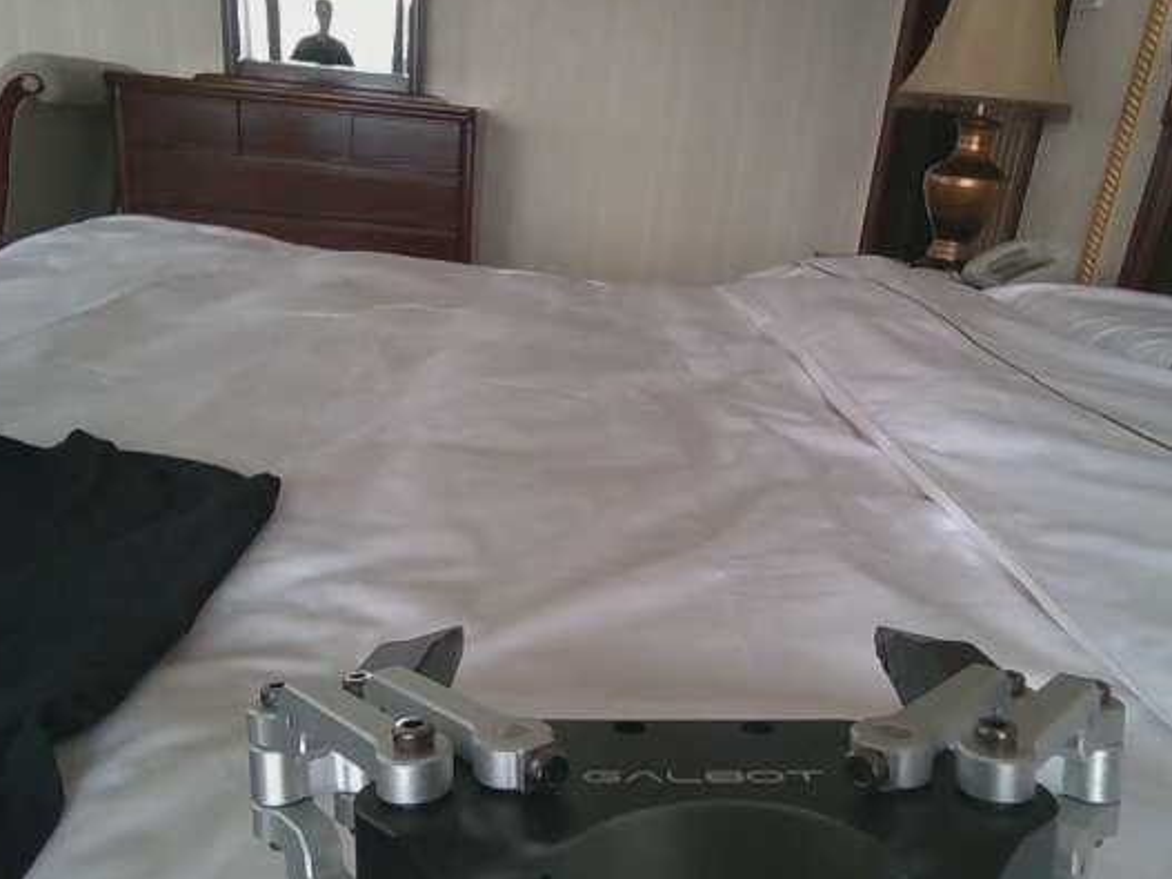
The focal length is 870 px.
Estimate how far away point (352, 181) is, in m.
2.92
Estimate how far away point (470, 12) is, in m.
3.21
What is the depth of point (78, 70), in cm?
263.9
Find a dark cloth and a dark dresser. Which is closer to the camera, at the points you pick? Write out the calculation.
Dark cloth: at (78, 555), depth ≈ 51.1 cm
Dark dresser: at (312, 165), depth ≈ 288.9 cm
Depths: 51.1 < 288.9
Answer: dark cloth
